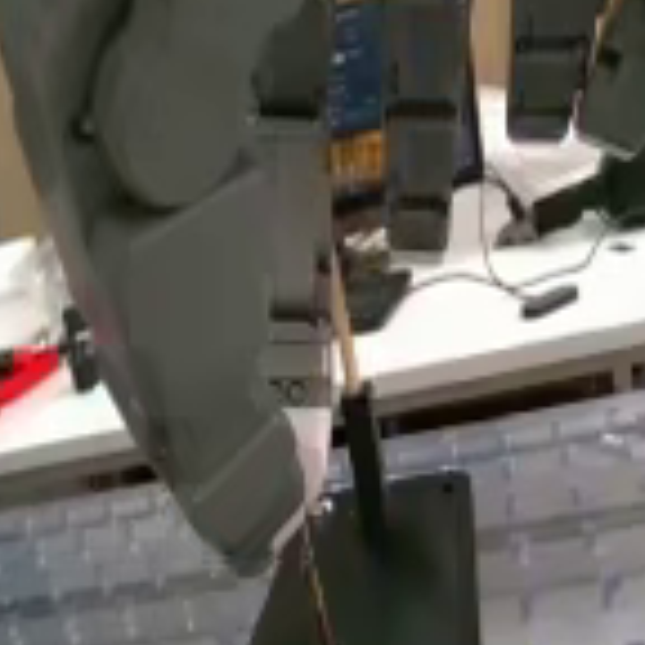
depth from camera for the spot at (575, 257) Looking through the camera, the spot at (575, 257) is about 744 millimetres away.
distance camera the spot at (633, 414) The spot at (633, 414) is at a depth of 257 millimetres.
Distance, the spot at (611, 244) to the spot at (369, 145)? The distance from the spot at (611, 244) to the spot at (369, 145) is 355 millimetres.
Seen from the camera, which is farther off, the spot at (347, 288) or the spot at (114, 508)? From the camera's viewpoint, the farther of the spot at (347, 288) and the spot at (114, 508) is the spot at (347, 288).
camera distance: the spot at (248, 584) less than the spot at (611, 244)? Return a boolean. True
